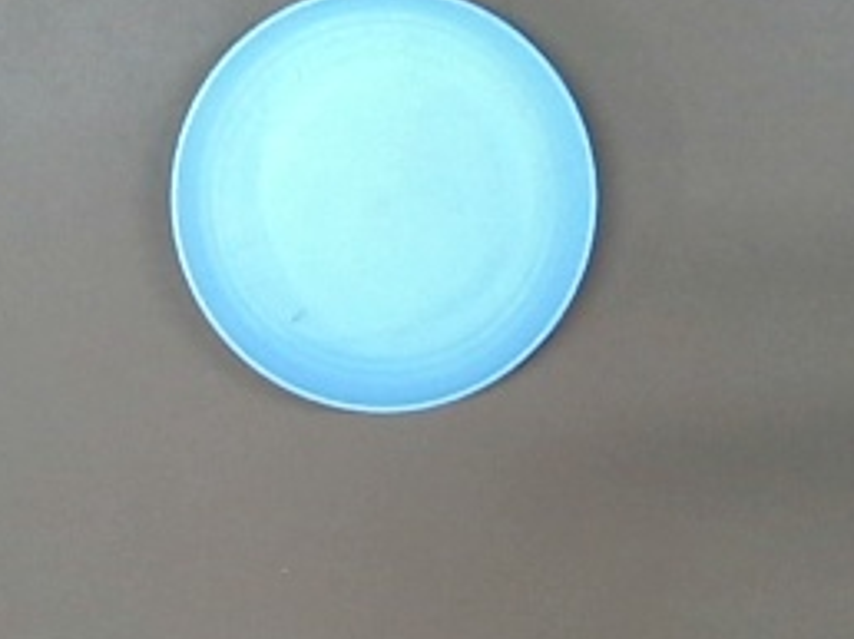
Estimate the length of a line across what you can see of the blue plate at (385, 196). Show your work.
True size: about 19.9 cm
Opposite edges: (170, 198), (597, 198)
Size in the image = 597 - 170 = 427 px
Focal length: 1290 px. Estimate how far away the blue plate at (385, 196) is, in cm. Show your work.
Depth = focal length * true size / size in the image = 1290 * 19.9 / 427 = 60.1 cm
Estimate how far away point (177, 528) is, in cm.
65.5
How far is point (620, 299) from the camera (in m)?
0.623
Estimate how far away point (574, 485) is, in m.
0.641
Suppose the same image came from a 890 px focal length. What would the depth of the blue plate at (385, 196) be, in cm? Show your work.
Depth = focal length * true size / size in the image = 890 * 19.9 / 427 = 41.5 cm
